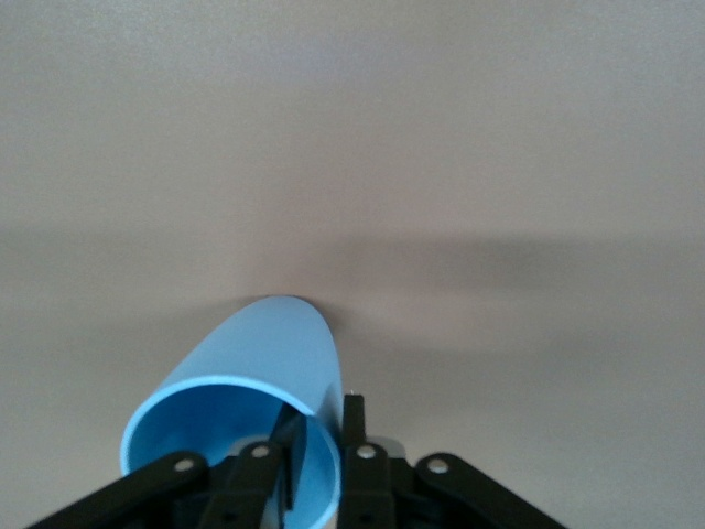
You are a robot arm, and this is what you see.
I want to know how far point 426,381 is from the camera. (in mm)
256 mm.
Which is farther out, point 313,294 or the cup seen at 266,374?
I think point 313,294.
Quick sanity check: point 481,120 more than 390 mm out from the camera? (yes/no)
No
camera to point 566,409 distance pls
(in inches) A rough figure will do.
Maybe 10 in.
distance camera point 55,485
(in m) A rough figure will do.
About 0.28 m.
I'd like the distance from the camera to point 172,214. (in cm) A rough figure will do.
Approximately 22 cm.
